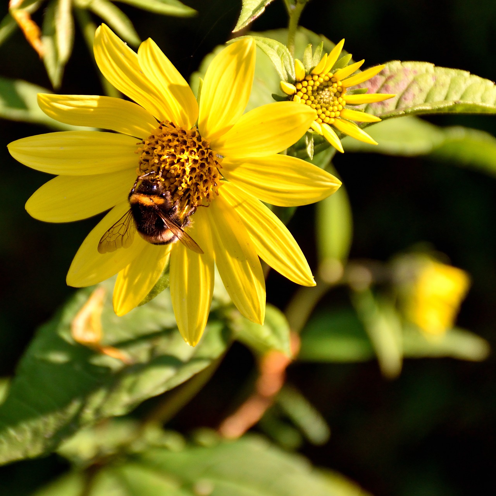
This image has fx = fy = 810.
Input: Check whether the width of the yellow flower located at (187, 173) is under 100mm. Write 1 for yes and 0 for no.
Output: 1
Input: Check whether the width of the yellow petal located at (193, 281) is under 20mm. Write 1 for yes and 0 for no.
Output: 1
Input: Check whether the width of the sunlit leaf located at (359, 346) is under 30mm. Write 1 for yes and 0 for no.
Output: 1
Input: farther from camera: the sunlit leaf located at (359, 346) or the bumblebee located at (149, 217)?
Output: sunlit leaf
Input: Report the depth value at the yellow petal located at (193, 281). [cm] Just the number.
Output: 16.0
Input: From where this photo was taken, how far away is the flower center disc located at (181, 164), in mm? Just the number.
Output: 160
